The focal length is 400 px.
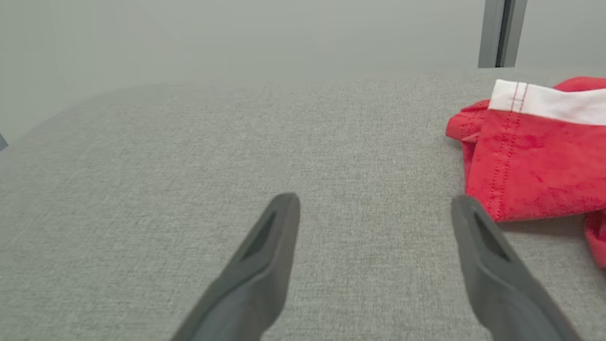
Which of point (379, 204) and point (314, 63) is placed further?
point (314, 63)

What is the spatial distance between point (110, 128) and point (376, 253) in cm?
28.1

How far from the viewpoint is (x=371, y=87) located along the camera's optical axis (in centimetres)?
37.3

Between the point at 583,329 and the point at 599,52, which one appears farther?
the point at 599,52

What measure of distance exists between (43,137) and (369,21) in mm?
464

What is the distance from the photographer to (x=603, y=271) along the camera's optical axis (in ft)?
0.53

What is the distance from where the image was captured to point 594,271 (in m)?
0.16

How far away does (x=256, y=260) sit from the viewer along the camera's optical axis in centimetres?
8.4

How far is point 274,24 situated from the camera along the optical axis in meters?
0.68

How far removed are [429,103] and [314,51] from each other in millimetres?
407

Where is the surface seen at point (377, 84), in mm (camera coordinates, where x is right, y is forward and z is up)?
(71, 378, 83)

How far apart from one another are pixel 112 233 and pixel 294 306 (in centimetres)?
12.8

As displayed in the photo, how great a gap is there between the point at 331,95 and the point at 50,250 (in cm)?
23.5

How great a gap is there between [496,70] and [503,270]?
0.35 metres

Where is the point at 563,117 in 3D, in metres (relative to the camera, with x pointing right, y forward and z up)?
(0.138, 0.190, 0.029)

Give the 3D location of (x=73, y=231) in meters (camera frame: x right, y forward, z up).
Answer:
(-0.132, 0.263, -0.036)

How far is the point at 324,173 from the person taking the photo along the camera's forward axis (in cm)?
26.0

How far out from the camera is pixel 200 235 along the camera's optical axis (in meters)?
0.23

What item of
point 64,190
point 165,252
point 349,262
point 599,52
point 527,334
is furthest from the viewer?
point 599,52

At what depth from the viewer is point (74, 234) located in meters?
0.26

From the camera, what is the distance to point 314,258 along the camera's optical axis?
20.4 cm

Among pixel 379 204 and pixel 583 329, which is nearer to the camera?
pixel 583 329

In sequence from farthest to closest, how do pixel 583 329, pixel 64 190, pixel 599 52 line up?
1. pixel 599 52
2. pixel 64 190
3. pixel 583 329
